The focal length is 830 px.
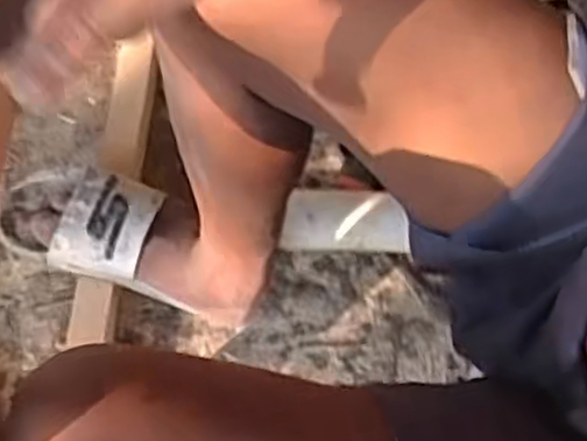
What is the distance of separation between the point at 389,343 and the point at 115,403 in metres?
0.517

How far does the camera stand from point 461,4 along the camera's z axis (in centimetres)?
44.3

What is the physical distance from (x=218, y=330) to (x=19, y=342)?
0.670 ft

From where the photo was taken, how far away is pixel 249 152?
545 millimetres

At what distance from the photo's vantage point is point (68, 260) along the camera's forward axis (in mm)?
753

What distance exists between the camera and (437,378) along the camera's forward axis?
841 millimetres

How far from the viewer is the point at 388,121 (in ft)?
1.567

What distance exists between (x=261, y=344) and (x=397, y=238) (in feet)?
0.577

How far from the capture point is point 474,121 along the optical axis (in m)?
0.474

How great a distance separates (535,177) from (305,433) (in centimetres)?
20.6

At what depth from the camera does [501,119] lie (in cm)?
47.4

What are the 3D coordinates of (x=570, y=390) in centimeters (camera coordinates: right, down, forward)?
(15.7, 9.7, 47.4)

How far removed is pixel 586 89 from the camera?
479 millimetres

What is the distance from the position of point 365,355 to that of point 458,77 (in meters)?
0.445

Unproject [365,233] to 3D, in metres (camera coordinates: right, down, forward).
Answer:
(0.071, 0.014, 0.840)

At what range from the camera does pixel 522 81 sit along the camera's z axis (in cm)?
46.6

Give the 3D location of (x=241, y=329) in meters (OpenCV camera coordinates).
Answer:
(-0.054, 0.112, 0.846)
